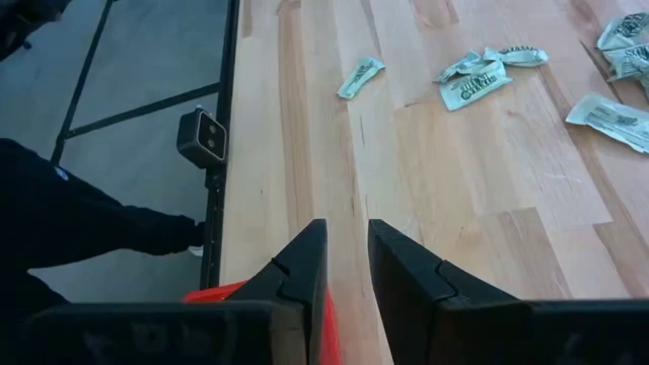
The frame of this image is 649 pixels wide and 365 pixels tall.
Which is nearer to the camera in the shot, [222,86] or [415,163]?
[415,163]

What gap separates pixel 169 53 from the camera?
2031 millimetres

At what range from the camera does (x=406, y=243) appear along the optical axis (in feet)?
0.28

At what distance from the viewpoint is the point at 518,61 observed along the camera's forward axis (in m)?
0.30

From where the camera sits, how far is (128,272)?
1.32 m

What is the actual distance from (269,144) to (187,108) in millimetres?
1569

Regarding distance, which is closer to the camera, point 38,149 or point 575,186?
point 575,186

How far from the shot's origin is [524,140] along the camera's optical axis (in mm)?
275

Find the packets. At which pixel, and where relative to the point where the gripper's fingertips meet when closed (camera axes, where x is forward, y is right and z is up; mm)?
(475,86), offset (196, 132, 106)

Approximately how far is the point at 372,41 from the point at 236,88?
0.17 meters

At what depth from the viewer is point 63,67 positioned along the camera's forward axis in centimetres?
238.9

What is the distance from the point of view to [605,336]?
35mm

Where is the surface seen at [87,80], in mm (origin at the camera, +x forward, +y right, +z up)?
(2195, -1575, 670)

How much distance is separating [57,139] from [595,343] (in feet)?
8.49

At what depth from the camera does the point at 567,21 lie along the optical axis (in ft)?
1.02

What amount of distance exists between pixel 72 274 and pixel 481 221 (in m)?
1.69

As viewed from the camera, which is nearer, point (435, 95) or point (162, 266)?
point (435, 95)

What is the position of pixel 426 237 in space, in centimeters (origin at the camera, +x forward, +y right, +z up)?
(26.6, 8.4, -4.6)
